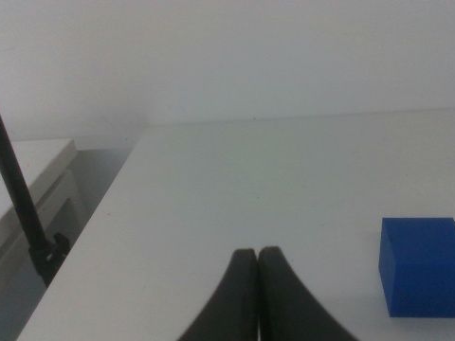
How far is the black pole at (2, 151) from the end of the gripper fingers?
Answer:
The fingertips are 376 mm from the black pole at (2, 151).
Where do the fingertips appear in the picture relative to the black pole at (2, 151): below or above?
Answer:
In the picture, the fingertips are below the black pole at (2, 151).
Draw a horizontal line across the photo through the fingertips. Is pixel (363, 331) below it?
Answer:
Yes.
